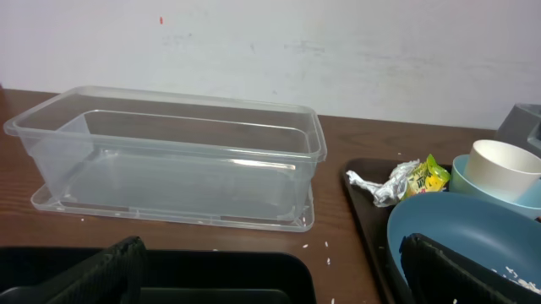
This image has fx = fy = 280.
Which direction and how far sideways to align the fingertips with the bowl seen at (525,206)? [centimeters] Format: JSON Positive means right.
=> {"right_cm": 29.3}
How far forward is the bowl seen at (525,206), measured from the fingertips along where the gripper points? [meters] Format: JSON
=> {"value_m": 0.185}
